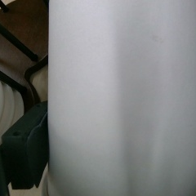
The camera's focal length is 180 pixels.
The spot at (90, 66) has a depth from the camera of 5.5 centimeters.
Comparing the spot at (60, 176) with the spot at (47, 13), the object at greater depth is the spot at (47, 13).
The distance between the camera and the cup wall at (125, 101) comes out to 5.4 centimeters.
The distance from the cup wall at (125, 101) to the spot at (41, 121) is 3.7 centimeters.
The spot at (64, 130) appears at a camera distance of 6.2 centimeters.
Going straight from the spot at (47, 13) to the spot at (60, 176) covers 19.9 centimeters.
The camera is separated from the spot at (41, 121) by 7.3 centimeters.
